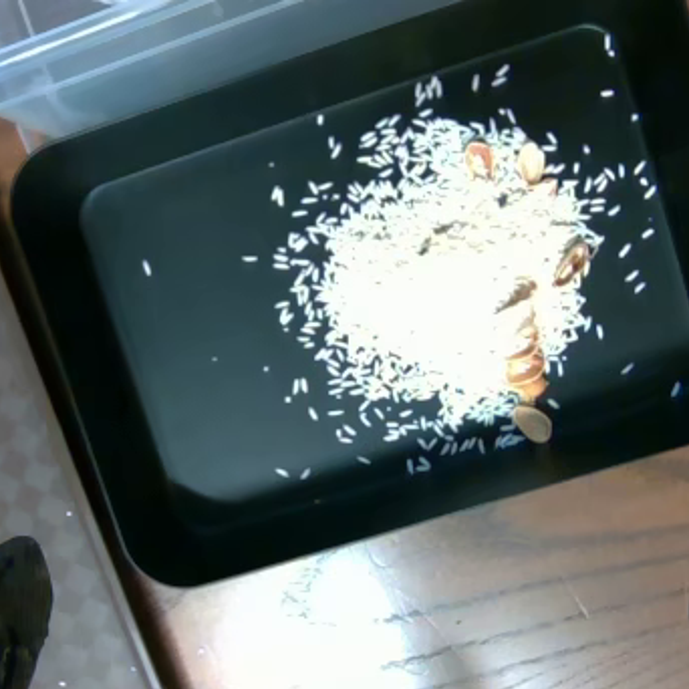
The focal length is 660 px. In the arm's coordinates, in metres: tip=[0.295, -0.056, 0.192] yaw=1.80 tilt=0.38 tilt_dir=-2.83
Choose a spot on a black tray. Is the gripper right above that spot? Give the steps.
Black tray: pixel (170, 474)
Going straight down, the gripper lands at: (379, 413)
Offset right in the image ~ -0.098 m
Offset up in the image ~ -0.031 m
Image right, in the arm's axes = (cos(yaw), sin(yaw)) = (cos(1.80), sin(1.80)) = (-0.227, 0.974)
Image up, in the arm's axes = (-sin(yaw), cos(yaw)) = (-0.974, -0.227)
Move = offset right * image right + offset up * image up = -0.098 * (-0.227, 0.974) + (-0.031) * (-0.974, -0.227) = (0.052, -0.088) m
Goal = tip + move = (0.295, -0.056) + (0.052, -0.088) = (0.347, -0.144) m
Distance to move = sqrt(0.052**2 + (-0.088)**2) = 0.102 m
Lined up (within 0.02 m)? 0.102 >= 0.02, so no
